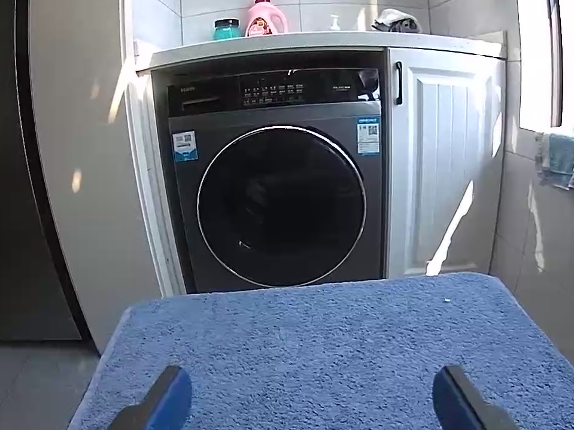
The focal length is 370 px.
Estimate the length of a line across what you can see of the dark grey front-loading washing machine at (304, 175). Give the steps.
Real size: about 59.0 cm
Edges: (176, 187), (383, 169)
Apparent size = sqrt((383 - 176)^2 + (187 - 169)^2) = 208 px
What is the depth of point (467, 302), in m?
0.495
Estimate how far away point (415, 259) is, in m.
1.189
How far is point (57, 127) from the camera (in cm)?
78.1
